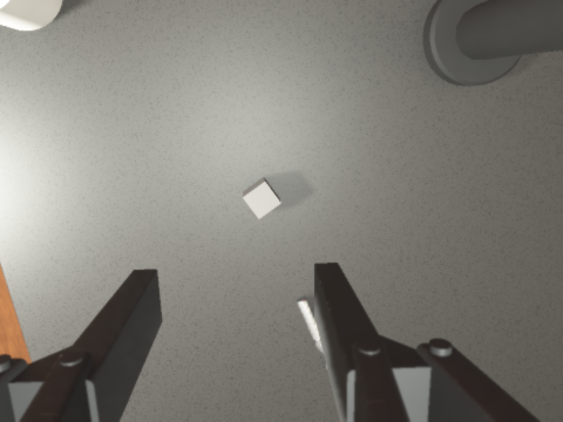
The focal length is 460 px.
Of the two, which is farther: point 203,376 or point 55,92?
point 203,376

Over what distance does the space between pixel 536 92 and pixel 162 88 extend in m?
0.35

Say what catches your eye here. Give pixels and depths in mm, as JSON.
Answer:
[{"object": "cube", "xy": [260, 197], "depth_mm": 420}]

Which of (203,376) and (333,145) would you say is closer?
(333,145)

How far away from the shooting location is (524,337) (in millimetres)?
509

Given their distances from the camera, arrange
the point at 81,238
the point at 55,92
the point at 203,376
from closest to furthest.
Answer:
the point at 55,92, the point at 81,238, the point at 203,376

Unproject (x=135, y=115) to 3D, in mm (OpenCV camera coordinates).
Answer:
(-134, -87, 417)

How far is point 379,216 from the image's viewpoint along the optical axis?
1.511ft

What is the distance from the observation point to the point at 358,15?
1.355ft

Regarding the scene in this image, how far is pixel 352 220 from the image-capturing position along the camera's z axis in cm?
45.9

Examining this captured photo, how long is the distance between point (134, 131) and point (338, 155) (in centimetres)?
19.2

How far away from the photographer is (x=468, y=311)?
0.49m

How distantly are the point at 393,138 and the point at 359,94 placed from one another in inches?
2.13

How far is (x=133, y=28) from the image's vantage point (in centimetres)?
39.9

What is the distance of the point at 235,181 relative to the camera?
440mm

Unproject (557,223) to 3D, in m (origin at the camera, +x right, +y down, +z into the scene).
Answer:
(0.283, 0.013, 0.479)

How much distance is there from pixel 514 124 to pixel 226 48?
11.15 inches

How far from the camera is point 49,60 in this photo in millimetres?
400
